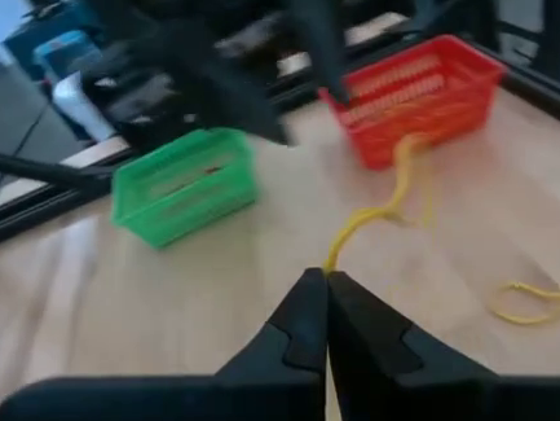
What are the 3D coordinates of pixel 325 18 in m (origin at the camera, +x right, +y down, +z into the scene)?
(0.022, -0.091, 0.199)

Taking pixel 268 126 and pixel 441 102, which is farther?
pixel 441 102

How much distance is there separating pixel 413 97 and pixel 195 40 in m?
0.34

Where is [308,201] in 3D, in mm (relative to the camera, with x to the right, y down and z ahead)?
(28, -9, 417)

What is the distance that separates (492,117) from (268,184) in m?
0.24

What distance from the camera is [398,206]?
1.203ft

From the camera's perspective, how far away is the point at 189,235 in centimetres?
44.5

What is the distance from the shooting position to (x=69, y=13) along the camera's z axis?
2.14 meters

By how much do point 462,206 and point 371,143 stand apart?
0.328 feet

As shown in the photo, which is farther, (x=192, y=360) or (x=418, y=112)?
(x=418, y=112)

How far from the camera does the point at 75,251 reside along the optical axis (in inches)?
19.74

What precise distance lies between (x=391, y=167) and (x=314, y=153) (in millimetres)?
98

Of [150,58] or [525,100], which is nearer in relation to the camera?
[150,58]

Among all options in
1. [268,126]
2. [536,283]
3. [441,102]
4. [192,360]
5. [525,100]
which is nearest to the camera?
[268,126]

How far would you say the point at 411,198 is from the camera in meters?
0.37

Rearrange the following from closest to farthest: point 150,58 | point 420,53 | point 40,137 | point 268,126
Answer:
point 268,126, point 150,58, point 420,53, point 40,137

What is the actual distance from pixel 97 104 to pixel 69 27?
2367 millimetres

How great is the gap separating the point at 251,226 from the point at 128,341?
0.15 m

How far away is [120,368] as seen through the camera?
34.4 centimetres

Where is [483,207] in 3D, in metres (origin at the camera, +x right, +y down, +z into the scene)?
(0.163, -0.002, 0.332)

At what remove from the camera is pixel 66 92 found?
6.699 feet

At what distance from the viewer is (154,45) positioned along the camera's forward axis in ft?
0.67

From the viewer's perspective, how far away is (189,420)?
3.6 cm
